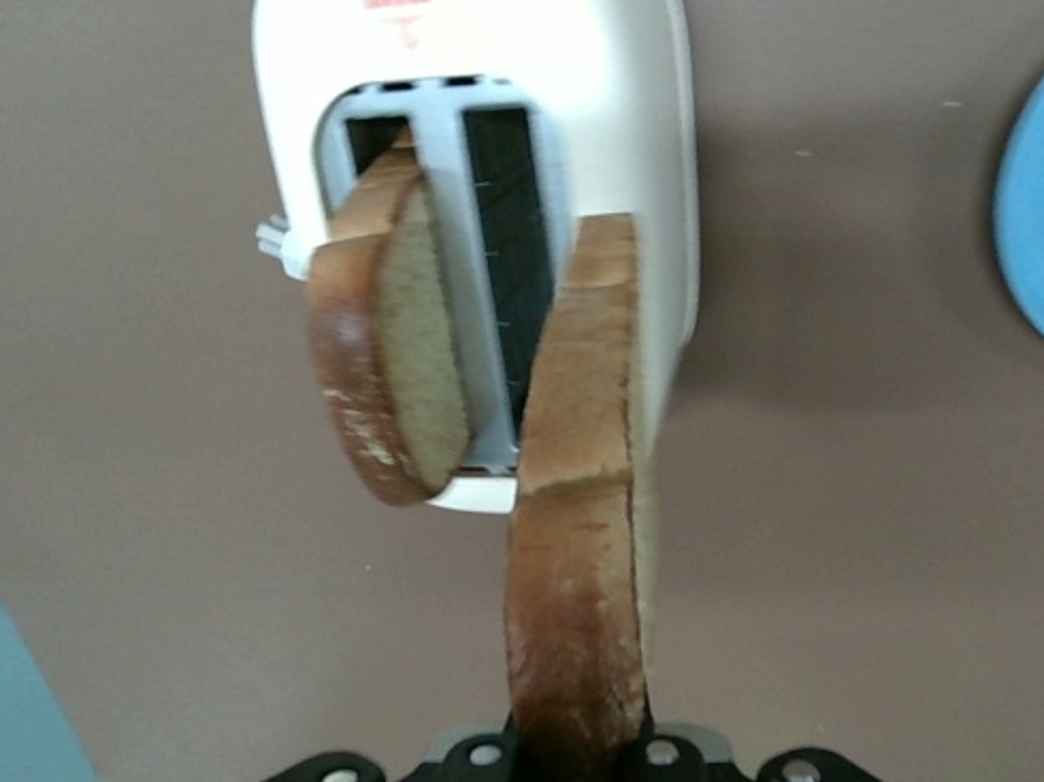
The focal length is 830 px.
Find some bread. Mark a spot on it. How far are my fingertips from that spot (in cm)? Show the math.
Where the fingertips would meet: pixel (587, 687), depth ≈ 16.4 cm
Bread: pixel (384, 350), depth ≈ 24.5 cm
Ahead = object depth − fingertip depth = 24.5 − 16.4 = 8.1 cm
Right of the fingertips ≈ -6.5 cm
Down from the fingertips ≈ -7.0 cm
Straight-line distance = √(ahead² + right² + down²) = √(8.1² + (-6.5)² + (-7.0)²) = 12.5 cm
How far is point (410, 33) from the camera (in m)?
0.26
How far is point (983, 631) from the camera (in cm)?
52.3
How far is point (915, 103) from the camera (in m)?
0.40
